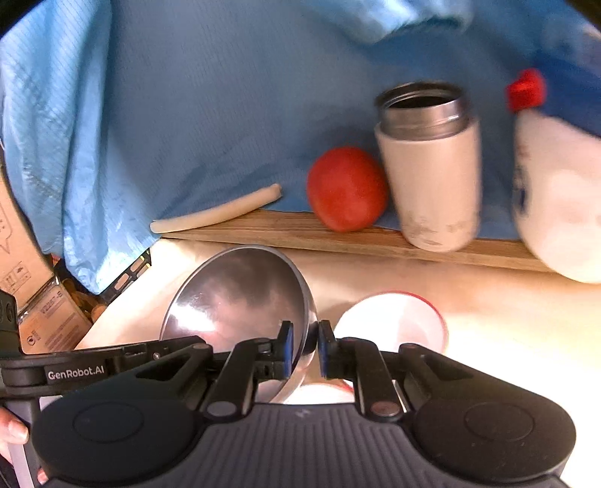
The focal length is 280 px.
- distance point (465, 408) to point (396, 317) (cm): 17.2
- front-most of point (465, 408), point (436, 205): point (465, 408)
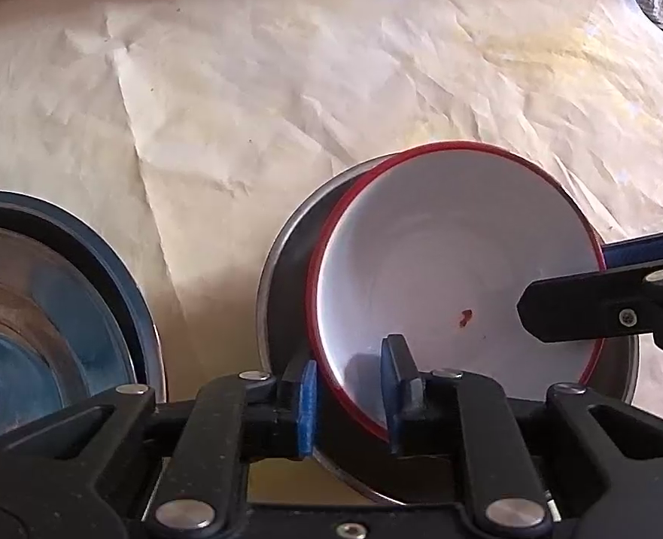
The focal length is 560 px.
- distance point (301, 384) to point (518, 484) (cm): 6.0
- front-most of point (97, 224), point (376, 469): point (376, 469)
